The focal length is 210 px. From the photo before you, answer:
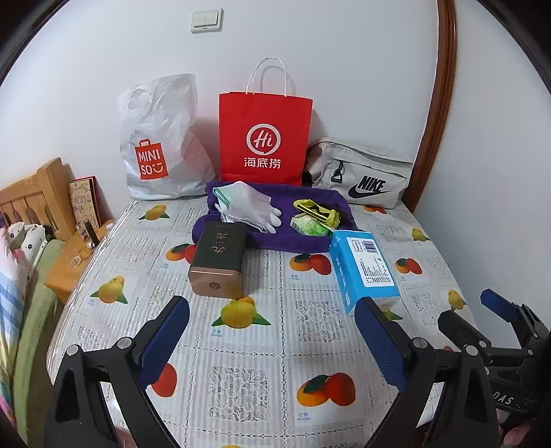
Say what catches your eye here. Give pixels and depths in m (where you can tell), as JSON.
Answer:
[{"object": "small green packet", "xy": [309, 226], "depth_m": 0.453}, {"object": "purple towel", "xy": [276, 237], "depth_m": 0.406}, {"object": "wooden headboard", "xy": [34, 196]}, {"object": "table", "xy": [262, 330], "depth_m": 0.296}, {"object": "grey Nike pouch", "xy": [361, 173], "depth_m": 0.540}, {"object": "white MINISO plastic bag", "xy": [158, 144], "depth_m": 0.393}]

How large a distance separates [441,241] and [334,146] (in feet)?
1.708

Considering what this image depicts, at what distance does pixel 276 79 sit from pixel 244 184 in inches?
13.64

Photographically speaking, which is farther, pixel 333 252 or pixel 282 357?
pixel 333 252

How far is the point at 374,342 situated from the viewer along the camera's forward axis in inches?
3.32

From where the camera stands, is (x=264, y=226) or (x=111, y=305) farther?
(x=264, y=226)

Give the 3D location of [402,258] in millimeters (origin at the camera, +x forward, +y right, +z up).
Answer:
(442, 315, -47)

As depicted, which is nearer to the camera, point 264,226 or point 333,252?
point 333,252

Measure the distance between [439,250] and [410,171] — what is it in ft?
1.020

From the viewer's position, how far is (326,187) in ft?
1.896

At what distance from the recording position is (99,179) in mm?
602

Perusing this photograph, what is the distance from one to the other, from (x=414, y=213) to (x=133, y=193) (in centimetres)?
102.9

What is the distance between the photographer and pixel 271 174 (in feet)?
1.814

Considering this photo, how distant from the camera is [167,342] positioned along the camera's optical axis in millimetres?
81

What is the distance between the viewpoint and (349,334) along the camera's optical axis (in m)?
0.296

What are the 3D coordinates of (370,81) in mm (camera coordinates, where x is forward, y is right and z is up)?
(475, 311, 500)

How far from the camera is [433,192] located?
0.623 metres

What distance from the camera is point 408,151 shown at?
63.5cm
